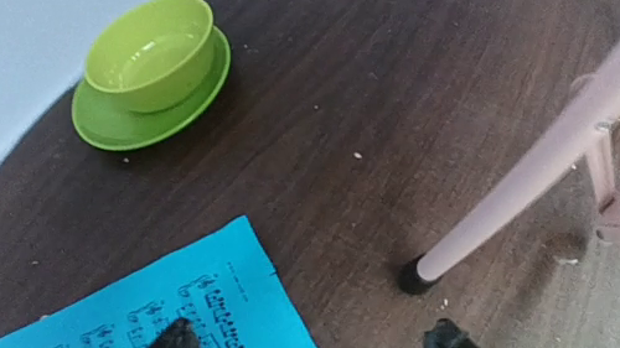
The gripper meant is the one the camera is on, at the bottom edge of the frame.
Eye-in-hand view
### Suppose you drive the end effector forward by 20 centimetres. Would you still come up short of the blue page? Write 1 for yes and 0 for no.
0

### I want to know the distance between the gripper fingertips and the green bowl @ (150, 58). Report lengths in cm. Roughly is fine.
31

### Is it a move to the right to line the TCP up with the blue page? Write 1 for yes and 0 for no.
0

